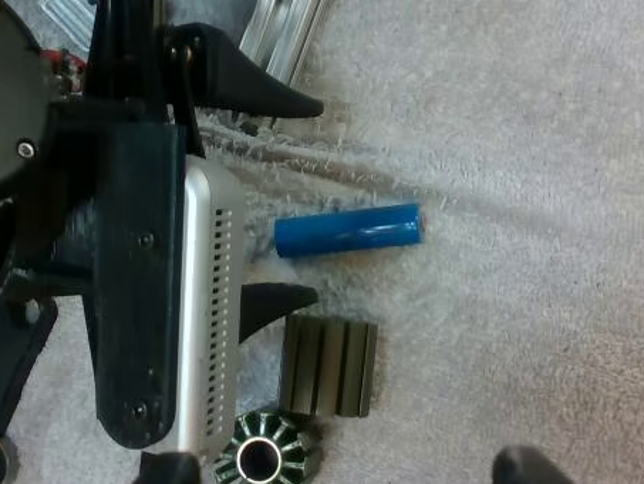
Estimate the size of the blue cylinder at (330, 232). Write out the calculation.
True span ≈ 6.4 cm
Endpoints: (274, 239), (420, 223)
Apparent span = sqrt((420 - 274)^2 + (239 - 223)^2) = 147 px
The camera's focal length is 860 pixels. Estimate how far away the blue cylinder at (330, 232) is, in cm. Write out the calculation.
Distance from the camera = focal length * true span / apparent span = 860 * 6.4 / 147 = 37.4 cm
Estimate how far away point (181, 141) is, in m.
0.210
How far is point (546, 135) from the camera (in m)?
0.379
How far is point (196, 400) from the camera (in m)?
0.219
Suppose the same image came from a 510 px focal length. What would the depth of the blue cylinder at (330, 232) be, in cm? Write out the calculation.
Distance from the camera = focal length * true span / apparent span = 510 * 6.4 / 147 = 22.2 cm
